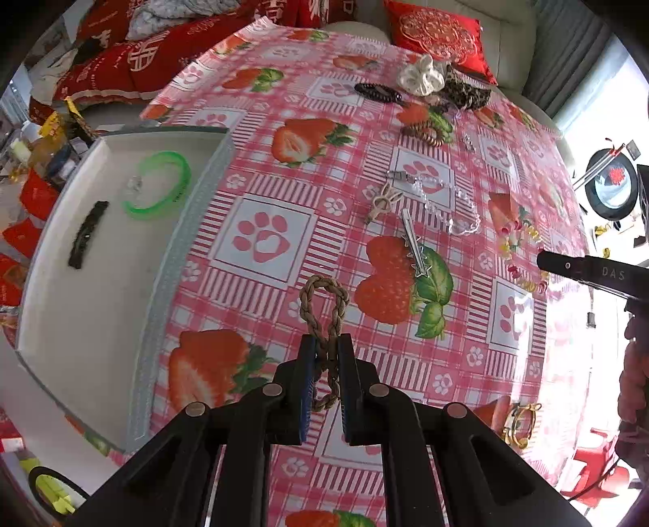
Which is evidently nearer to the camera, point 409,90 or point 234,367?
point 234,367

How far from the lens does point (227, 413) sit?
0.218ft

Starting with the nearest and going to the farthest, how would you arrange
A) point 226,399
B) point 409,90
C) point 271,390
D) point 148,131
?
point 271,390 < point 226,399 < point 148,131 < point 409,90

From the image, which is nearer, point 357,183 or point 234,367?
point 234,367

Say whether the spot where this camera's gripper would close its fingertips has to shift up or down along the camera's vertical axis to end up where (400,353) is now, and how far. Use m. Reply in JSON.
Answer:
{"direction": "down", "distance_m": 0.024}

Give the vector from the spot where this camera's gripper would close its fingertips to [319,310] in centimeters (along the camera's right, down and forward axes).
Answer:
(-0.6, -1.0, 5.4)

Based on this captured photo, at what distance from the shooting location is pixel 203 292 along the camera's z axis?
0.179m

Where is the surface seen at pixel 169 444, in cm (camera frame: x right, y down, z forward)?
(-4.3, 4.6, 4.6)

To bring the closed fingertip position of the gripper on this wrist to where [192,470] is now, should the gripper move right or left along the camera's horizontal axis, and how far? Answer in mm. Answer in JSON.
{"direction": "left", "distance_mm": 33}

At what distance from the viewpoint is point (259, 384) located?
164 mm

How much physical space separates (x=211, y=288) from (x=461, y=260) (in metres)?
0.220

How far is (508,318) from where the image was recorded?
0.199 m

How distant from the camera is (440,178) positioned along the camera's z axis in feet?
0.784

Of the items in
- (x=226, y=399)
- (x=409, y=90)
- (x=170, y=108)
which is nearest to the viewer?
(x=226, y=399)

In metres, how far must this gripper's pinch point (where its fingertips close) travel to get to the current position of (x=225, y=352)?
0.086

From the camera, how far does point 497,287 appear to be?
20.8cm

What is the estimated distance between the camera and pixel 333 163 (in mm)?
227

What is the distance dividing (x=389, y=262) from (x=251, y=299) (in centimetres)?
11.4

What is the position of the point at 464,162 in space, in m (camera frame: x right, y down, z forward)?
(0.172, -0.144, 0.256)

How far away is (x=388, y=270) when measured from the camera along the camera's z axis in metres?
0.200

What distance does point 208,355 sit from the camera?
16.6cm

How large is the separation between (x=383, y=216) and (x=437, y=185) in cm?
8.2

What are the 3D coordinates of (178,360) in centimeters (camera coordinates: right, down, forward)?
(-11.5, 6.4, 16.1)

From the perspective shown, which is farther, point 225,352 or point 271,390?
point 225,352

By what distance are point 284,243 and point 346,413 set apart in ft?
0.499

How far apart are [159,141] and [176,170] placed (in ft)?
0.175

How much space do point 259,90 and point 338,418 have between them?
1.252 ft
